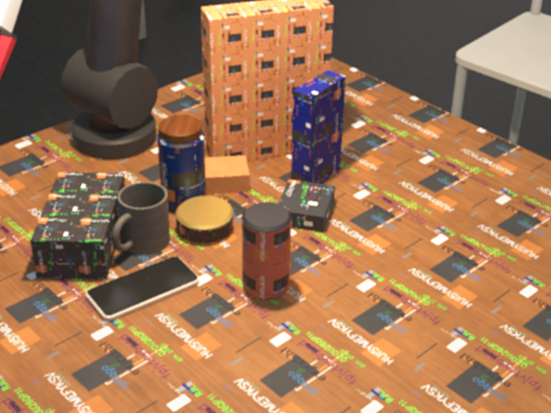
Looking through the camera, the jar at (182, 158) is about 1.37 metres away.
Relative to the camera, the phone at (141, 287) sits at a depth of 1.27 metres.
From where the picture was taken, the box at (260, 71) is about 1.47 metres away.
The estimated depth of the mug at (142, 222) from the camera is 1.31 metres.
